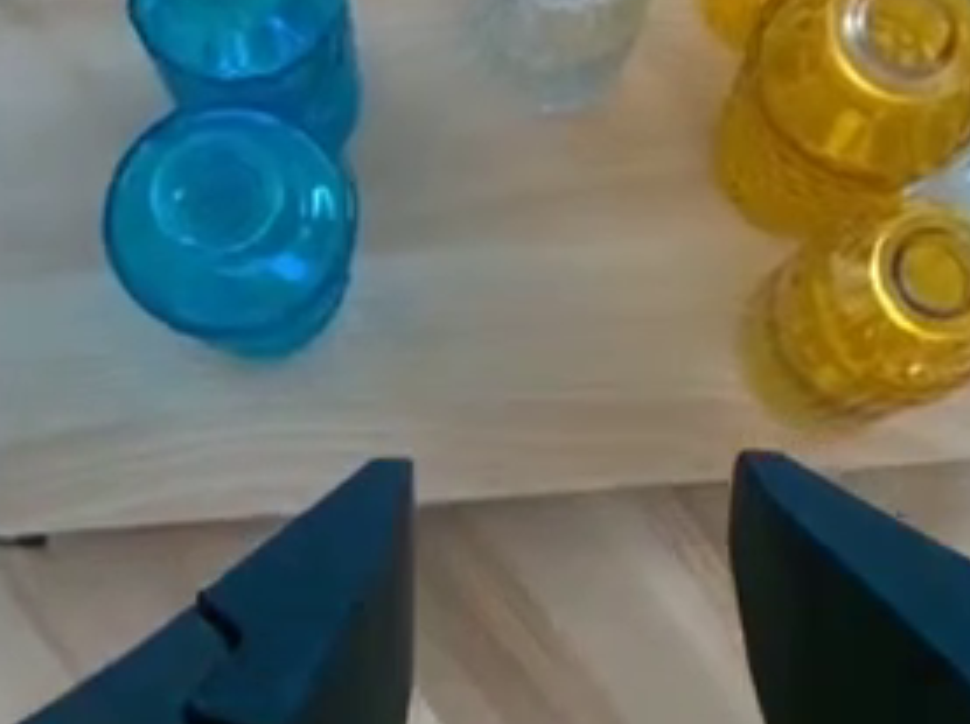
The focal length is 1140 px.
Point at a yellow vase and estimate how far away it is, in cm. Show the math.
Position in the image: (880, 309)
Edges: (837, 231), (912, 405)
Size in the image = √((912 - 837)² + (405 - 231)²) = 189 px
True size ≈ 5.3 cm
Depth = focal length · true size / size in the image = 1140 · 5.3 / 189 = 32.0 cm
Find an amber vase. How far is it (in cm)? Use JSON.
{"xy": [863, 78], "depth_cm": 31.1}
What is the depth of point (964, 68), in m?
0.311
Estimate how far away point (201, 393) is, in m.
0.382
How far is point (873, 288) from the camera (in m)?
0.303
